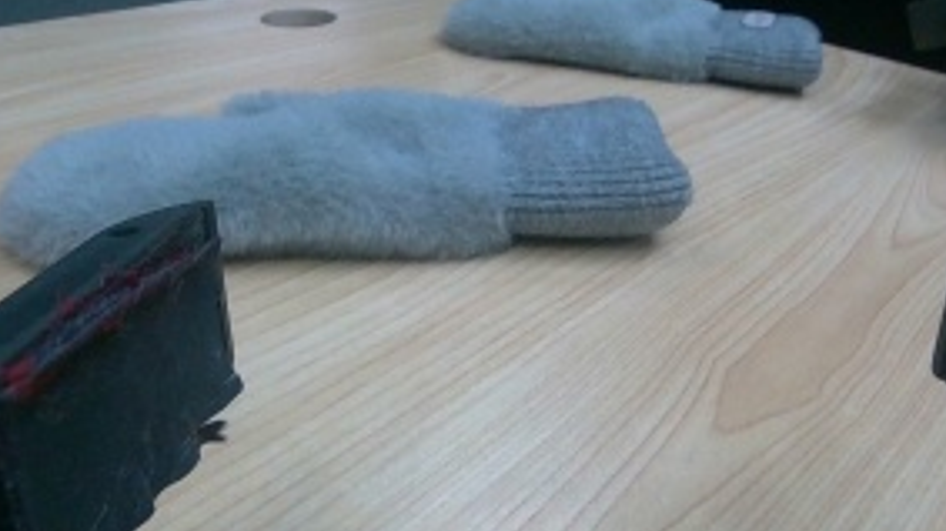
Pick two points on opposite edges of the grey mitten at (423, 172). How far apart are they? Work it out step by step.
Actual size ≈ 21.6 cm
Edge pixels: (10, 179), (682, 169)
Size in pixels = √((682 - 10)² + (179 - 169)²) = 672 px
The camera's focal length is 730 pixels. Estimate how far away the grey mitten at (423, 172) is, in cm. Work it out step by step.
Depth = focal length × actual size / size in pixels = 730 × 21.6 / 672 = 23.5 cm
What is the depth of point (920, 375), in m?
0.204
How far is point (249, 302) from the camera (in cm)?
21.6
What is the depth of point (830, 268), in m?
0.251
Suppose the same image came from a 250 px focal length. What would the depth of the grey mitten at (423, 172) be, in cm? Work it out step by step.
Depth = focal length × actual size / size in pixels = 250 × 21.6 / 672 = 8.0 cm
